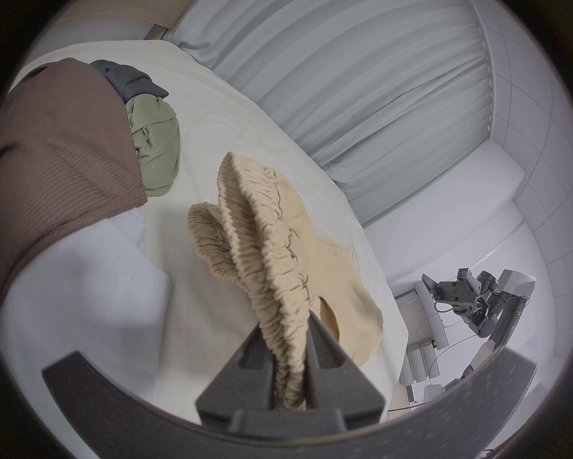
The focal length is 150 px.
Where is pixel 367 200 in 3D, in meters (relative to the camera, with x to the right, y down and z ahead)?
(0.978, -0.362, 1.712)

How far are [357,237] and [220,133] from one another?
801 millimetres

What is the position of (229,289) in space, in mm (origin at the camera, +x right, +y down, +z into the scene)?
(-57, 59, 144)

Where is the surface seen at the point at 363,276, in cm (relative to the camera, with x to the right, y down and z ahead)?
(26.8, 15.9, 48.9)

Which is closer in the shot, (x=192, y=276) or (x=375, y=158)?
(x=192, y=276)

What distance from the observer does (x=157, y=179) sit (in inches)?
4.83

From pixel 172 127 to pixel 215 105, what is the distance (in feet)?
0.988

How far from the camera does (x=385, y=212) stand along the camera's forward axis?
1.938 m

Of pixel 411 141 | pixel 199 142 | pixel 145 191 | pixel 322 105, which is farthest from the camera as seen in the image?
pixel 411 141

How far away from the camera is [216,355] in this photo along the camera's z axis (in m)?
0.099

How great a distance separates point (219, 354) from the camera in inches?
3.99

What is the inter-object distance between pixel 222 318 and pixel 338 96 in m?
1.303

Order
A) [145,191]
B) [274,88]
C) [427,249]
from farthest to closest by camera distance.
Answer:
[427,249] > [274,88] > [145,191]

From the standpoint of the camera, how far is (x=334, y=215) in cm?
64.1

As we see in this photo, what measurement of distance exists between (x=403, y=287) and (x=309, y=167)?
2.204 meters

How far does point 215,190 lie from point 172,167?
0.209ft

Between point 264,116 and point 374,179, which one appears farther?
point 374,179

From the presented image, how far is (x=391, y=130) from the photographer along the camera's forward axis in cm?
102.9

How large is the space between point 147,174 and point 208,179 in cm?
9.1

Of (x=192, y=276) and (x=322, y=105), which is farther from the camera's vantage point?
(x=322, y=105)

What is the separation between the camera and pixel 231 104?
0.444 metres

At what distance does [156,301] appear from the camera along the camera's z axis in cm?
8.1

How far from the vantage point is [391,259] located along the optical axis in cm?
180.1
